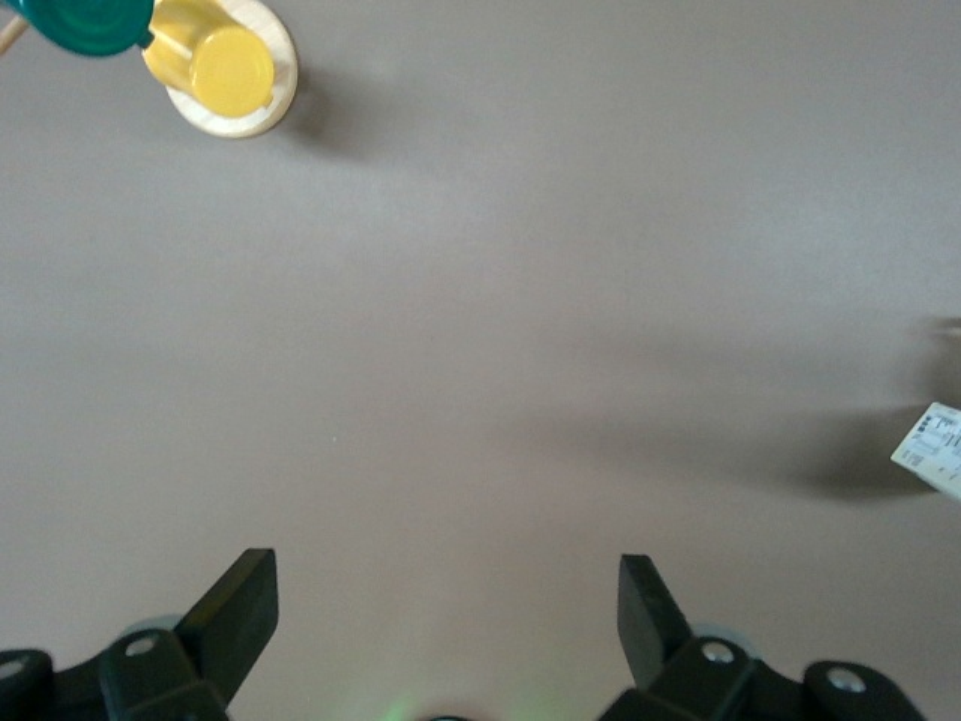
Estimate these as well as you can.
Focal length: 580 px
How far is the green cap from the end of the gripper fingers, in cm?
34.3

